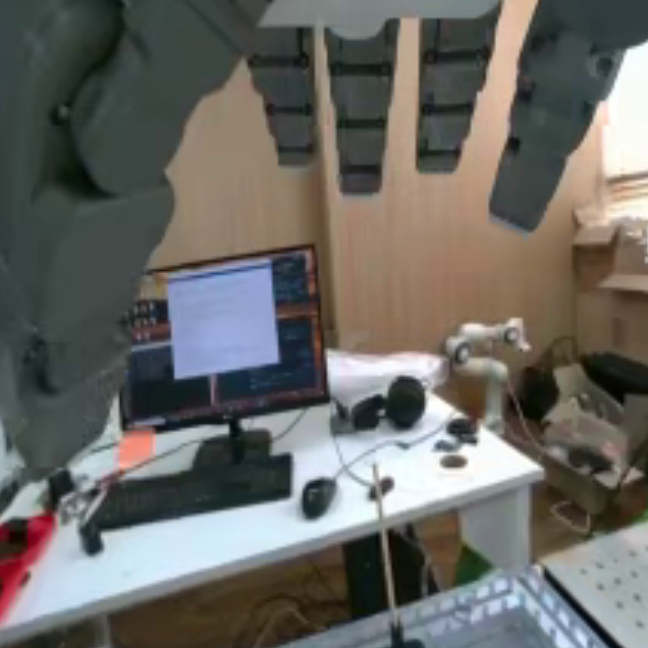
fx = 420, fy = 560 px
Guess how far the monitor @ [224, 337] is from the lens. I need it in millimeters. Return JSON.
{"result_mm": 1099}
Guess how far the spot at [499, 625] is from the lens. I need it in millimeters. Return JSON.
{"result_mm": 463}
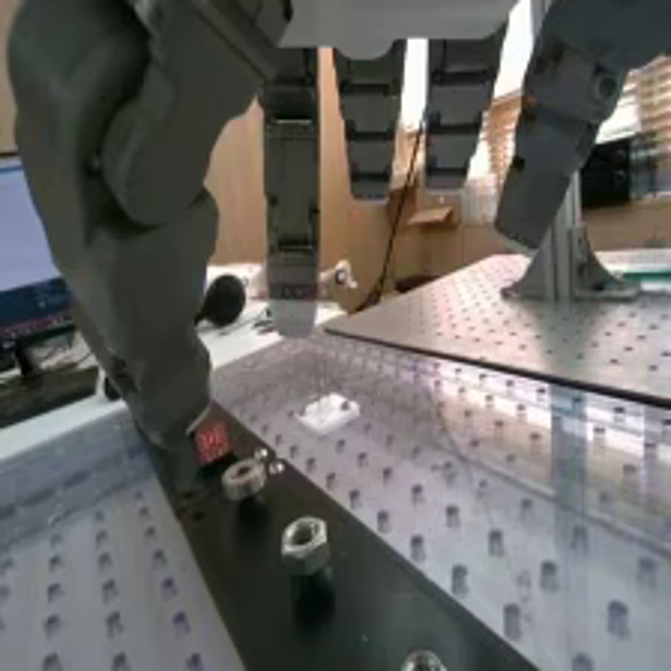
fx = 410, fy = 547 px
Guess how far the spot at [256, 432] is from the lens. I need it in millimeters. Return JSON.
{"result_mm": 328}
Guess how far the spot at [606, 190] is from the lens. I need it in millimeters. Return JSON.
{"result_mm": 2161}
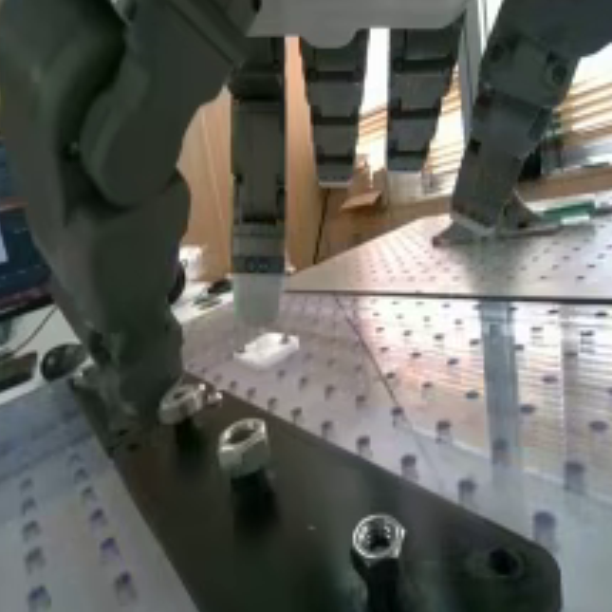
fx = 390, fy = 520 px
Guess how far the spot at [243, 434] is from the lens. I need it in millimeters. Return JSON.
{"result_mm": 152}
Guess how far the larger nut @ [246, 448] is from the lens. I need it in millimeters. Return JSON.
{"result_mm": 142}
